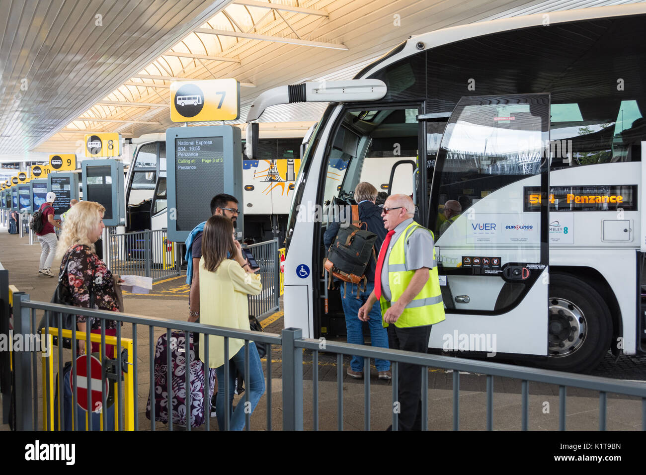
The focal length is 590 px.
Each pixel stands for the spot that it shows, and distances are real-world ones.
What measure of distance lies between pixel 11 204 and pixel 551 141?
45444 millimetres

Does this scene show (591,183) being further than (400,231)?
Yes

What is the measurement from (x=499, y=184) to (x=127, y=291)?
11.4 feet

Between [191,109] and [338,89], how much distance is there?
7.67 ft

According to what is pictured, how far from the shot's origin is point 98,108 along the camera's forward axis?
34625mm

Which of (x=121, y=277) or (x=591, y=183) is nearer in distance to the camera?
(x=121, y=277)

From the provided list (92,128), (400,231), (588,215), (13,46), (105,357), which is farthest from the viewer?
(92,128)

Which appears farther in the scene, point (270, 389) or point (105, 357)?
point (105, 357)

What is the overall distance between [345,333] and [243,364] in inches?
105

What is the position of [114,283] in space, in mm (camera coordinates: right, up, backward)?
(-1509, -336, -4262)

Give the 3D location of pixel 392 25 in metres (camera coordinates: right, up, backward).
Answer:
(1.95, 5.99, -16.59)

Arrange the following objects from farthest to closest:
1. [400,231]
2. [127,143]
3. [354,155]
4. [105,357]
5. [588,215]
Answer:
1. [127,143]
2. [354,155]
3. [588,215]
4. [400,231]
5. [105,357]

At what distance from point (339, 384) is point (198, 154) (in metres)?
5.96

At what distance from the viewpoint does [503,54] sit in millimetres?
5578

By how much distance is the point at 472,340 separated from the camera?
18.7 ft

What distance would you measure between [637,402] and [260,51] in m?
18.4

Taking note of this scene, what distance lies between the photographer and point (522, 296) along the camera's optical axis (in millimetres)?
5535

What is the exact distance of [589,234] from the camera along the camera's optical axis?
5.39 meters

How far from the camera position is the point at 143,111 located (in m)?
33.2

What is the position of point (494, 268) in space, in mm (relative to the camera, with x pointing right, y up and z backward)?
(1630, -295, -5590)

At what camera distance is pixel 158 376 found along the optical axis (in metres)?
4.21

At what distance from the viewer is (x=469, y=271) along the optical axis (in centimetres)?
566

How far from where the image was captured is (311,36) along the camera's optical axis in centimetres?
1848
